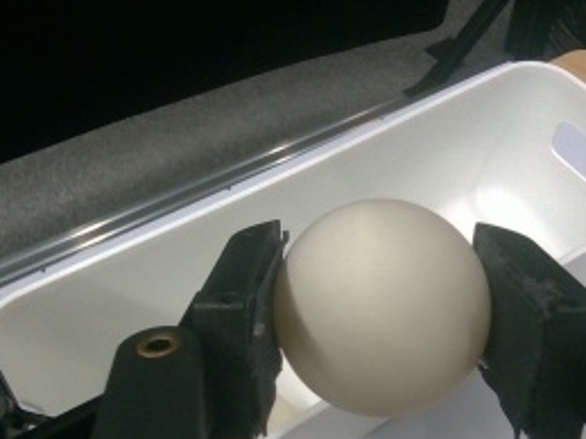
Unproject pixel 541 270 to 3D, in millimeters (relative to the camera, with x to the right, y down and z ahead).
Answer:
(41, 8, 79)

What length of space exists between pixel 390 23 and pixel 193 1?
51.6cm

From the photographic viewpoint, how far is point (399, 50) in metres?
1.470

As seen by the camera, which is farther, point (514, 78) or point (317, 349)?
point (514, 78)

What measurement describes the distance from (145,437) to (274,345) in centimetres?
3.7

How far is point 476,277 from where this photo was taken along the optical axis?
0.278 feet

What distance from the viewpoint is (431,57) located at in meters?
1.440

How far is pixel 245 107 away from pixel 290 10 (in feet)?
1.003

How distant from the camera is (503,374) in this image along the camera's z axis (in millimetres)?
80

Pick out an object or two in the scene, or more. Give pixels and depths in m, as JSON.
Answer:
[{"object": "cream ball", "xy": [381, 306], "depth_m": 0.080}, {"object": "long white bin", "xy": [480, 159], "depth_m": 0.282}]

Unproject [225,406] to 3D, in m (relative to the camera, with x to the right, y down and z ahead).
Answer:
(-0.010, 0.029, 0.076)

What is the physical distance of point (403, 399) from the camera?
0.081m

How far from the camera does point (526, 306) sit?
0.073 m

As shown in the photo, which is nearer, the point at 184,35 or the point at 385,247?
the point at 385,247

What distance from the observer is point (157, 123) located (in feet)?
4.597

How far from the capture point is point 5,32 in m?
1.010

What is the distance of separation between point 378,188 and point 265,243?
6.59 inches

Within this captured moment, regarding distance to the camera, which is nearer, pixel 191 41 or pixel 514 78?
pixel 514 78
